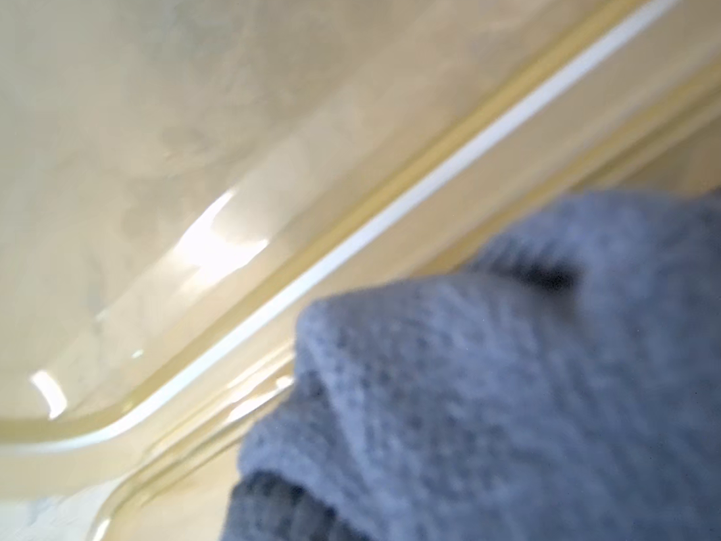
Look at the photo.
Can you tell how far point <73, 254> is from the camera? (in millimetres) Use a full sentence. Point <73, 254> sits 202 mm from the camera.
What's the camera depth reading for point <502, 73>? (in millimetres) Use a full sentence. The distance from the camera to point <502, 73> is 131 mm.
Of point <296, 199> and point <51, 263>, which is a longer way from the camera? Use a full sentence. Looking at point <296, 199> and point <51, 263>, the one further back is point <51, 263>.
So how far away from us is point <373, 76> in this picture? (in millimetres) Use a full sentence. In camera coordinates, point <373, 76> has a depth of 148 mm.
